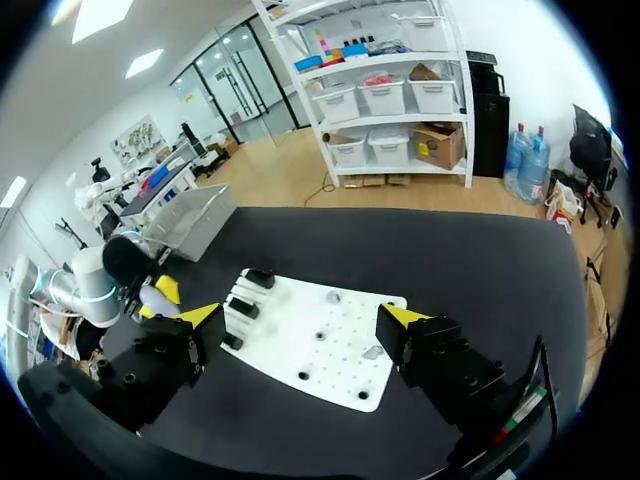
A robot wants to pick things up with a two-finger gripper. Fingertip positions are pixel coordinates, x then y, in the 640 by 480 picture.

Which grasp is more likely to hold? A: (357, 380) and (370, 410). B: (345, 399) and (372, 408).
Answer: A

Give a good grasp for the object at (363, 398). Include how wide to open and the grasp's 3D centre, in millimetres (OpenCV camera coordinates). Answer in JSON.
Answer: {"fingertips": [[357, 407], [370, 384]], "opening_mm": 33, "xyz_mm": [65, 188, 185]}

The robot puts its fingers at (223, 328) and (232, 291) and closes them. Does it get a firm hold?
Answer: No

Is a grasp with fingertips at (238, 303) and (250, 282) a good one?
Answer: No

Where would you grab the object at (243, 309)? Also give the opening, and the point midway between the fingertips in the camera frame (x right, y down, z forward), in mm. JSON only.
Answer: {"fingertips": [[242, 321], [253, 300]], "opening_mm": 42, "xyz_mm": [-98, 128, 322]}

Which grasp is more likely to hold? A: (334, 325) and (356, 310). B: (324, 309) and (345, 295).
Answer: B

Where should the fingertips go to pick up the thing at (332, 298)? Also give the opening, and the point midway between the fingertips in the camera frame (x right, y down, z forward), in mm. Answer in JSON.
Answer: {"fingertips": [[324, 309], [346, 296]], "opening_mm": 37, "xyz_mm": [39, 97, 282]}

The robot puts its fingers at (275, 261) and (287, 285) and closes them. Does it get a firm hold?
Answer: No

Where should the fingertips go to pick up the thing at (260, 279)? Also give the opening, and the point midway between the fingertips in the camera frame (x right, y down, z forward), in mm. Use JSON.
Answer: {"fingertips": [[256, 298], [270, 267]], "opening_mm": 64, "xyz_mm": [-76, 85, 354]}

